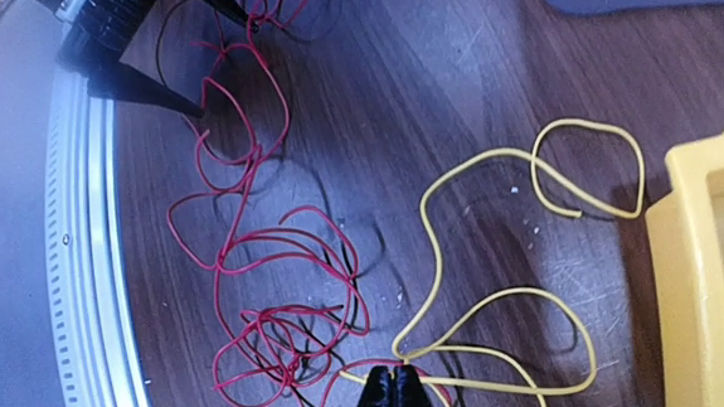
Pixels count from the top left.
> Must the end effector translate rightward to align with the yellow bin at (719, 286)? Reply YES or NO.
YES
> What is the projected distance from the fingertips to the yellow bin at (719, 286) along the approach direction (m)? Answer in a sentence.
Along the gripper's pointing direction, the yellow bin at (719, 286) lies ahead of the fingertips by 0.006 meters.
